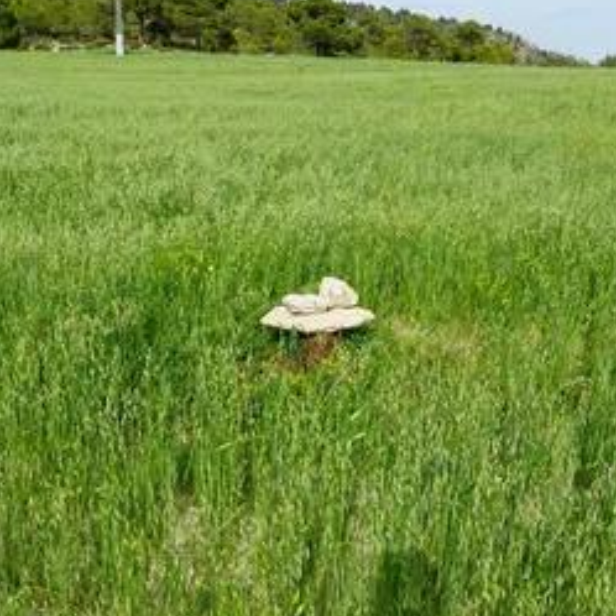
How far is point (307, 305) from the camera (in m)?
3.450
